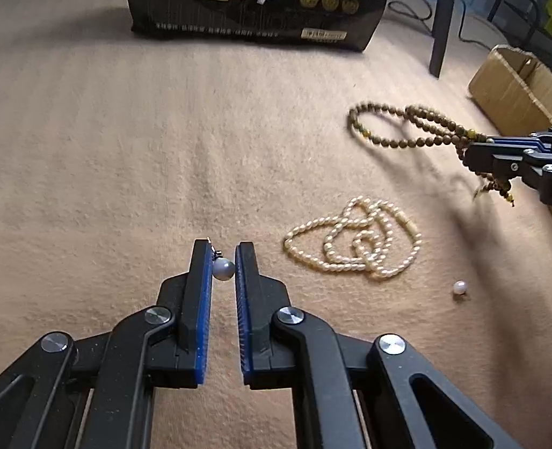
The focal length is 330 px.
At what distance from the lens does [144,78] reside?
214 mm

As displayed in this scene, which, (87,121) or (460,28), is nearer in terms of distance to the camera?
(87,121)

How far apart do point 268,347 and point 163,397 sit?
3.23 inches

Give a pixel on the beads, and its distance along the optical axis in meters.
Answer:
[402, 129], 0.249 meters

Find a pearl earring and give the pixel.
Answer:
(223,269)

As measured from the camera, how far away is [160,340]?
3.02 inches

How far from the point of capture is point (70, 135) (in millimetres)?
176

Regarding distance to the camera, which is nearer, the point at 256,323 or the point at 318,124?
the point at 256,323

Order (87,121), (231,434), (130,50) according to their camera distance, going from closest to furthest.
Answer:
(231,434)
(87,121)
(130,50)

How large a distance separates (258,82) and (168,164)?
0.10 meters

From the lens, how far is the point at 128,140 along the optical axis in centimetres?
18.6

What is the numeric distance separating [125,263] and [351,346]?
0.387 feet

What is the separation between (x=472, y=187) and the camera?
237 millimetres

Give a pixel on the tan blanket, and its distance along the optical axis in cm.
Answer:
(32, 161), 16.1 cm

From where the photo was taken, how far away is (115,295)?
0.470 ft

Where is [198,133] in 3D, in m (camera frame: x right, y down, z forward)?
(-0.049, -0.058, 0.201)

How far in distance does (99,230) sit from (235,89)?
0.468 ft

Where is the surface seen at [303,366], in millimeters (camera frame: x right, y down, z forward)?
(7, 32, 70)

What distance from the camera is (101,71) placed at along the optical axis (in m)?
0.21

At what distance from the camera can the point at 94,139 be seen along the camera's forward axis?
179mm

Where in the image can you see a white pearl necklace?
[355,243]
